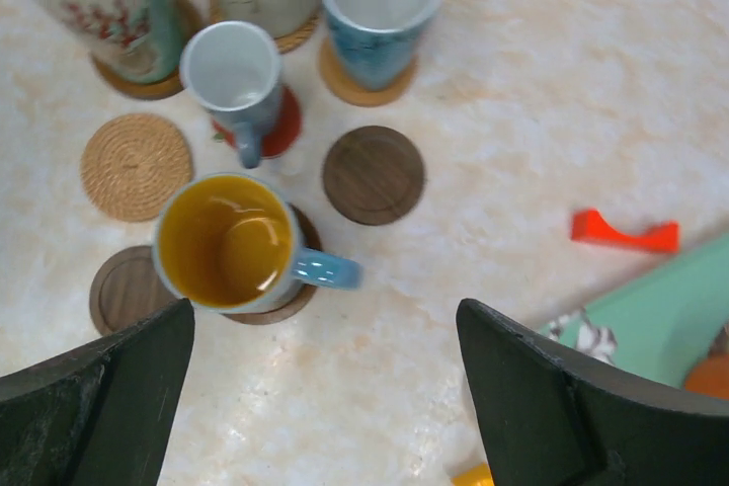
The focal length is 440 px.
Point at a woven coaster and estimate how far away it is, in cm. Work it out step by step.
Pixel: (136, 165)
Opposite edges: (96, 205), (173, 124)
Apparent size = √((173 - 96)² + (205 - 124)²) = 112 px
Real size ≈ 9.9 cm
Distance from the camera = focal length · real size / apparent size = 440 · 9.9 / 112 = 38.9 cm
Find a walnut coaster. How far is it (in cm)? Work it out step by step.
Pixel: (374, 174)
Opposite edges: (322, 175), (424, 175)
Apparent size = 424 - 322 = 102 px
Real size ≈ 8.9 cm
Distance from the camera = focal length · real size / apparent size = 440 · 8.9 / 102 = 38.4 cm
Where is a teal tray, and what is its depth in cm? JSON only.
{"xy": [708, 294], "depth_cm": 36.6}
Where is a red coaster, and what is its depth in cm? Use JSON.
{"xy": [285, 127], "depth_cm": 39.4}
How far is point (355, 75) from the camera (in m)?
0.36
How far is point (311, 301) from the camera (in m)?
0.37
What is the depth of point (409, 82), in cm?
39.7
